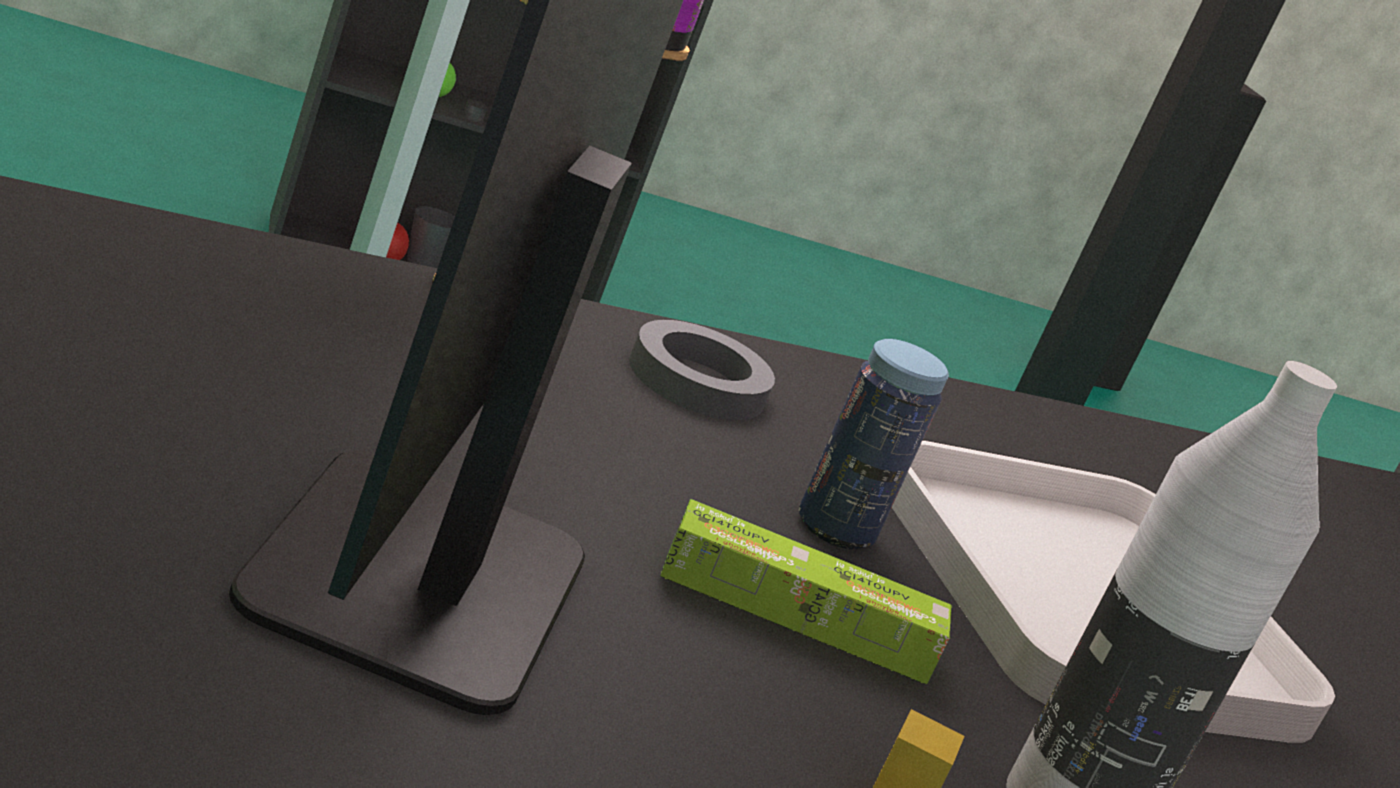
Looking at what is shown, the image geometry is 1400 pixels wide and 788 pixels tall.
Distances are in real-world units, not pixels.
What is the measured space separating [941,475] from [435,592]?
0.550 meters

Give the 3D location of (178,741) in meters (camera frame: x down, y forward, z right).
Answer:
(0.170, 0.982, -0.255)

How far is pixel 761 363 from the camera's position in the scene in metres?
1.613

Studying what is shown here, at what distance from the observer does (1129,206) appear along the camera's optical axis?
3.123 metres

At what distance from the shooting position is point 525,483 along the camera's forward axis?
1344mm

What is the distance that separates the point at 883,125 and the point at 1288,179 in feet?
2.973

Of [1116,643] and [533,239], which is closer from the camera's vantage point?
[533,239]

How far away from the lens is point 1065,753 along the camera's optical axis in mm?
1176

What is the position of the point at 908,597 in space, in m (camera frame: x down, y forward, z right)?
(0.133, 1.313, 0.136)

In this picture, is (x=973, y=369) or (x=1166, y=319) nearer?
(x=973, y=369)

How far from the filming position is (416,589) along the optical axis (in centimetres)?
116.1

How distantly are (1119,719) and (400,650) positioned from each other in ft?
1.345

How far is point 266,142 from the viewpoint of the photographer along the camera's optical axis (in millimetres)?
3554

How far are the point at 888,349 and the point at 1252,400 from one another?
3.076 metres

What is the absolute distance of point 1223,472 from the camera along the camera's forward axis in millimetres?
1105

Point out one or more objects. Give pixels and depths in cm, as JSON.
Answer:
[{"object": "bottle", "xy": [1186, 600], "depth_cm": 111.9}]

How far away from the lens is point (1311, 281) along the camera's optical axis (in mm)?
4399

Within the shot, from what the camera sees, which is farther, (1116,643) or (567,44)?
(1116,643)
